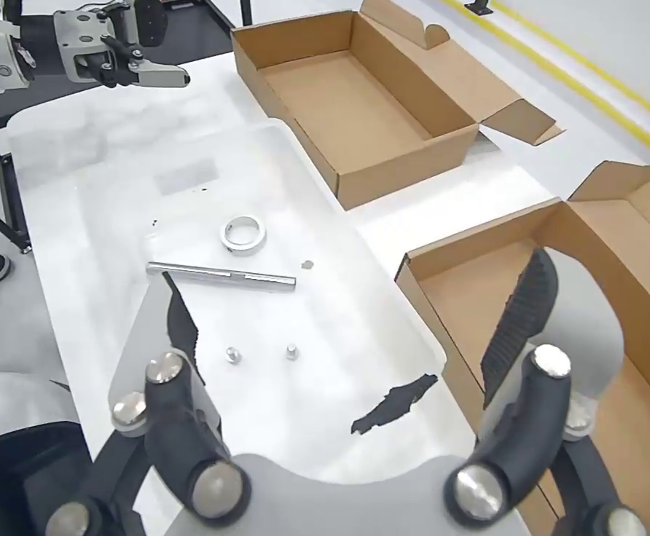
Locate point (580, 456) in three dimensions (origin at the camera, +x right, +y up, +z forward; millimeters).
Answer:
(57, -43, 74)

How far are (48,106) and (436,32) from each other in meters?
0.666

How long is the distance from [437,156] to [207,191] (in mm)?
289

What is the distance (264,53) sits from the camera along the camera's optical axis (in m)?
0.536

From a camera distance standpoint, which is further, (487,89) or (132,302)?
(487,89)

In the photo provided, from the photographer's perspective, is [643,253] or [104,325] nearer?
[104,325]

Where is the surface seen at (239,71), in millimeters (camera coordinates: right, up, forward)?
(-136, 300, 525)

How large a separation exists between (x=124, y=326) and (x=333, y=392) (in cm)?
20.5

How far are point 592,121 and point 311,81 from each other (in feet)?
5.680

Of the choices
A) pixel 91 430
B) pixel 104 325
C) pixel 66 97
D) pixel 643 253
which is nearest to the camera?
pixel 91 430

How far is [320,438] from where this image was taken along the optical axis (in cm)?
31.7

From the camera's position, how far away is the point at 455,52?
1.962 feet

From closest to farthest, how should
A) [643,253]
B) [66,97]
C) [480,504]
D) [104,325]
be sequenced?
[480,504] < [104,325] < [643,253] < [66,97]

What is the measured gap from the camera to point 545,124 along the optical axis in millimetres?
502

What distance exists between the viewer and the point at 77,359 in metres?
0.337

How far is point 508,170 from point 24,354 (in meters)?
1.297

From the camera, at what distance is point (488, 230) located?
0.352 metres

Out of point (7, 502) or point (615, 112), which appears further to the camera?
point (615, 112)

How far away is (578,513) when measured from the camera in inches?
2.71

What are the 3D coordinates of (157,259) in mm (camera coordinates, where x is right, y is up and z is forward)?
(-176, 7, 385)

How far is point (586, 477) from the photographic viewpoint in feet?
0.233

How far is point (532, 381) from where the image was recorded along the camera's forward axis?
71mm

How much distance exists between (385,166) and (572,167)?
1430 mm
